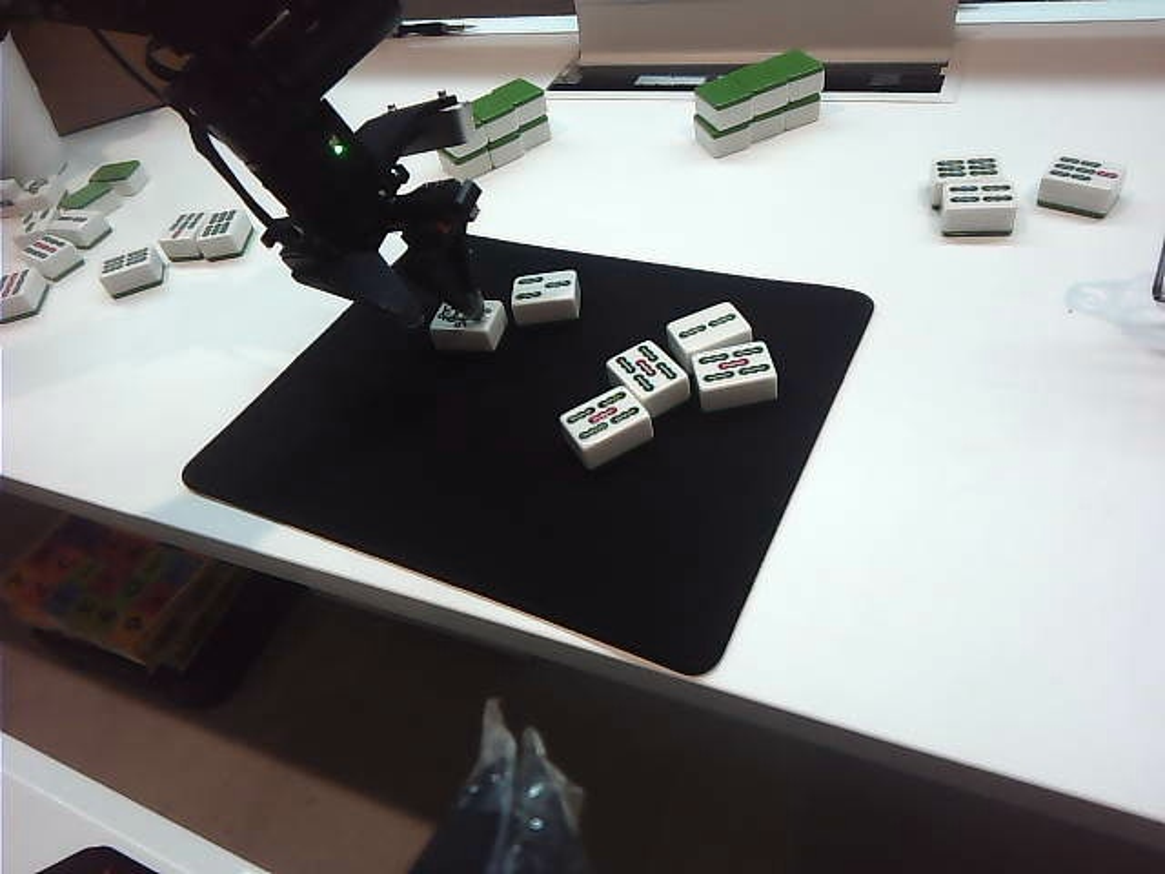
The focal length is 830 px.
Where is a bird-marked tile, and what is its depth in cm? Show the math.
Pixel: (468, 323)
Edges: (430, 326), (505, 326)
Span in the image = 505 − 430 = 75 px
Real span ≈ 5.0 cm
Distance = focal length × real span ÷ span in the image = 830 × 5.0 ÷ 75 = 55.3 cm
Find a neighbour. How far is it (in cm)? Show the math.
Pixel: (545, 294)
Edges: (511, 302), (580, 293)
Span in the image = √((580 − 511)² + (302 − 293)²) = 70 px
Real span ≈ 4.7 cm
Distance = focal length × real span ÷ span in the image = 830 × 4.7 ÷ 70 = 55.7 cm
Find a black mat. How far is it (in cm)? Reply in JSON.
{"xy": [545, 476], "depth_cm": 47.3}
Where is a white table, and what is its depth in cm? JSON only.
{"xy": [985, 547], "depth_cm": 39.4}
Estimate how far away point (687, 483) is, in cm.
45.0
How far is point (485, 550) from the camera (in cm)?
44.3
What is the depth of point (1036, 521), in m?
0.40
